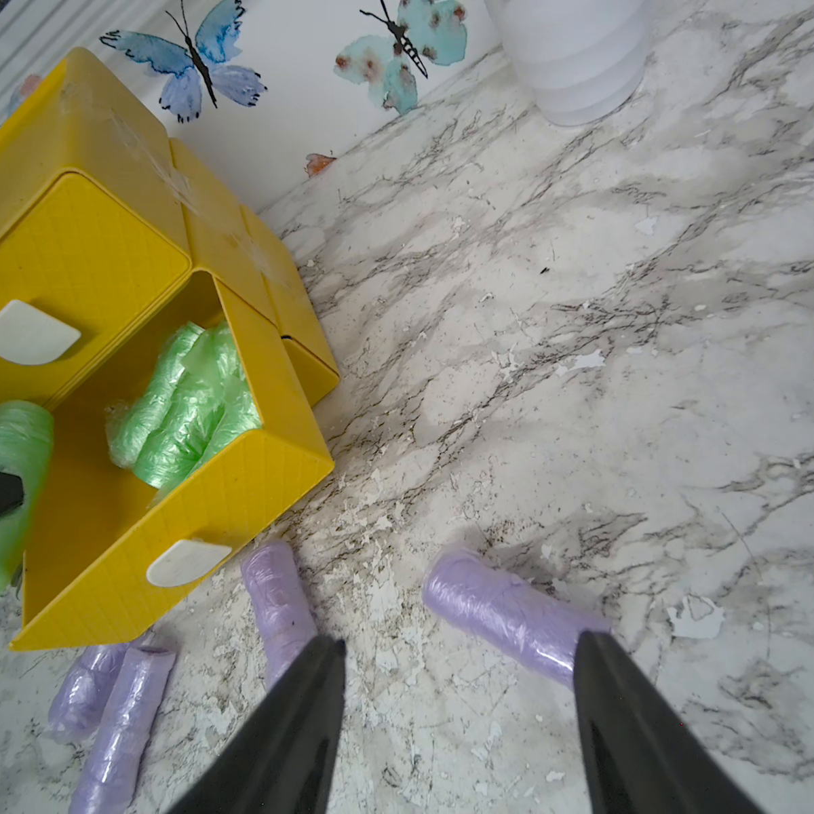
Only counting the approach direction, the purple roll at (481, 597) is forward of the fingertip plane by 11.6 centimeters.
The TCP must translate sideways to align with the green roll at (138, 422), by 21.1 centimeters to the left.
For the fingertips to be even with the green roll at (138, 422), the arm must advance 20.7 centimeters.
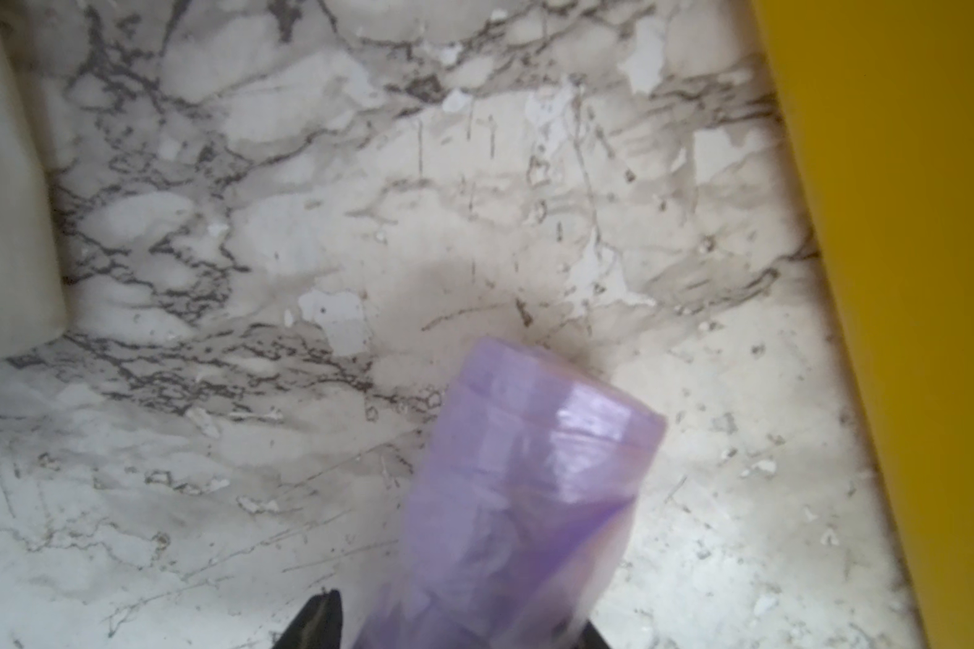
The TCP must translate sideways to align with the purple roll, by 1.3 centimeters to the right.
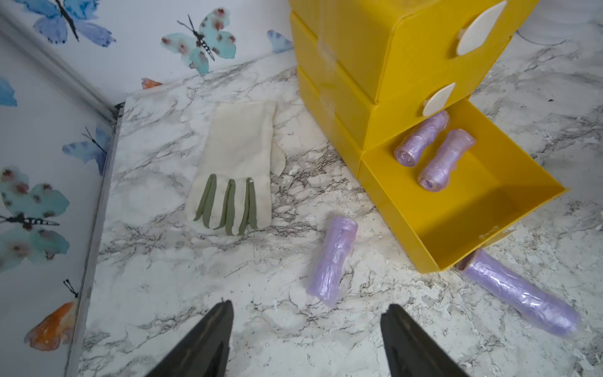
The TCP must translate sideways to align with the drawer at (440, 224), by 19.5 centimeters to the right.
